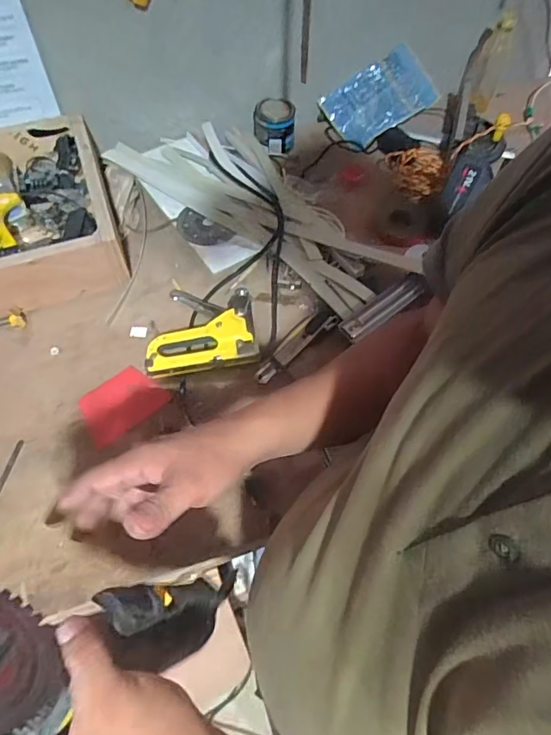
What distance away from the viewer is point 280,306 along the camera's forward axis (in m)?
0.78

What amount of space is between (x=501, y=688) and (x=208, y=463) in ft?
0.77

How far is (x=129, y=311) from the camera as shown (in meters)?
0.76

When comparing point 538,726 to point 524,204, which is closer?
point 538,726

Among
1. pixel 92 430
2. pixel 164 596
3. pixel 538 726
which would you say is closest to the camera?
pixel 538 726

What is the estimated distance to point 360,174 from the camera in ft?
3.04

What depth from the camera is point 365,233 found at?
0.84m

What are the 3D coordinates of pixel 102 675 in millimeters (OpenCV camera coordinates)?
(-96, 171, 292)

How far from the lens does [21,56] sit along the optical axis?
2.421 feet

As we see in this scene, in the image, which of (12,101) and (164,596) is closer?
(164,596)

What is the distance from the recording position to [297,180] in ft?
2.84

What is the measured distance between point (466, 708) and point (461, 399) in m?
0.13

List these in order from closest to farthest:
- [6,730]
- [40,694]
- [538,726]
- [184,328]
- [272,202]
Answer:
[538,726]
[6,730]
[40,694]
[184,328]
[272,202]

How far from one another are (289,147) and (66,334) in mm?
546

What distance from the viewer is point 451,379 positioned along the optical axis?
10.27 inches

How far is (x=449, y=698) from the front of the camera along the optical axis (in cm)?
22.1

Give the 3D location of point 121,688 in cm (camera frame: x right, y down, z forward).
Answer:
(-8.5, 17.8, 29.1)

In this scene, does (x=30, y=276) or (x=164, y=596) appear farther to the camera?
(x=30, y=276)

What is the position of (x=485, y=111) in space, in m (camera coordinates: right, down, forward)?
(0.481, -0.588, 1.117)

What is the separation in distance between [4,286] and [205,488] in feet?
1.64

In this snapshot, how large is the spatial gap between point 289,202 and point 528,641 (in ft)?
2.47

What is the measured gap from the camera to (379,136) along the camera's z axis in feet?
3.18

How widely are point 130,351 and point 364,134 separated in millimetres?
637
